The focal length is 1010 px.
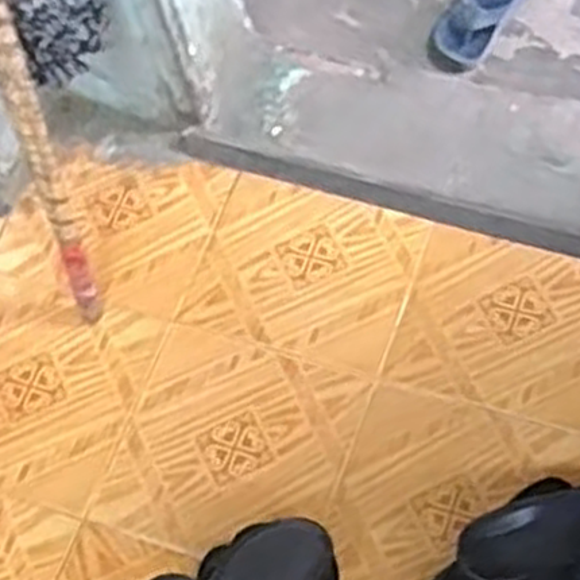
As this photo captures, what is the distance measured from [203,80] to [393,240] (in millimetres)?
361

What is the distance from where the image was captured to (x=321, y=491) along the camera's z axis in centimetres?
127.1

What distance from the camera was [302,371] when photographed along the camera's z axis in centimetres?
135.7

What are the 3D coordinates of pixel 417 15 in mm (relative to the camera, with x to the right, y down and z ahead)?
(221, -461, 1797)

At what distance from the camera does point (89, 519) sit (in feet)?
4.224

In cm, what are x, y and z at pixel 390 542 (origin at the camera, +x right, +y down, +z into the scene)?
(12.4, 31.4, 122.4)

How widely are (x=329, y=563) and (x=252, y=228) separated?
54.5 centimetres

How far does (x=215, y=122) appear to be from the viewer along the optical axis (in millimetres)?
1541

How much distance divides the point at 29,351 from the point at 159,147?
1.193 ft

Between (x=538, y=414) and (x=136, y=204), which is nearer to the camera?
(x=538, y=414)

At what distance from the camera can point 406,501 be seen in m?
1.248

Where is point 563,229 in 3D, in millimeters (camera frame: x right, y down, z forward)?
(380, -83, 1404)

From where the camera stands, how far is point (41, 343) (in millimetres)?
1434

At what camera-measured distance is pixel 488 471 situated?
1245 mm

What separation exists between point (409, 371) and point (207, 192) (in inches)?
16.21

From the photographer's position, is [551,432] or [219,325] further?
[219,325]

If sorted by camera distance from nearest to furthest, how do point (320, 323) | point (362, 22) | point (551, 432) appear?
point (551, 432) < point (320, 323) < point (362, 22)

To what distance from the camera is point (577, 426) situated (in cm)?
124.9

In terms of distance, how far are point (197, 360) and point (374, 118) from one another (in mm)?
449

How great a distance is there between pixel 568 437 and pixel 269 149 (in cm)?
61.5

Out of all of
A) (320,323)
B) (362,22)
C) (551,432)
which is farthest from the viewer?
(362,22)

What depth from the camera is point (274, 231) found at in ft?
4.812
